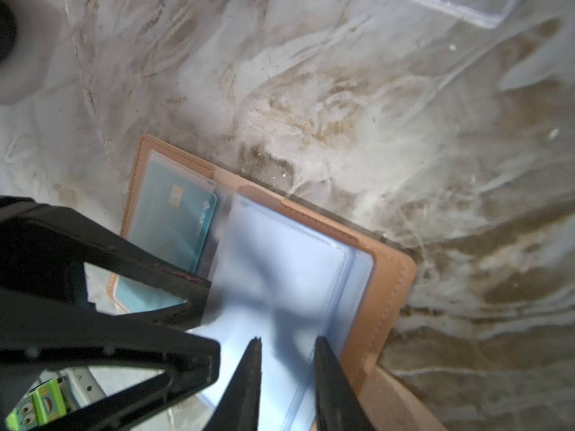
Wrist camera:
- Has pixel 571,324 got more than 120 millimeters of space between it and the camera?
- No.
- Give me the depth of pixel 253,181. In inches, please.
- Roughly 4.7 inches.
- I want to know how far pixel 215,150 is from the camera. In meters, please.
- 0.130 meters, roughly.
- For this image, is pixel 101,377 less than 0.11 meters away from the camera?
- No.
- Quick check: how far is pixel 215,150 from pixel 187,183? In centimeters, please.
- Approximately 2.2 centimeters.
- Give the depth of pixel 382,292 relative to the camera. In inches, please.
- Approximately 3.5 inches.
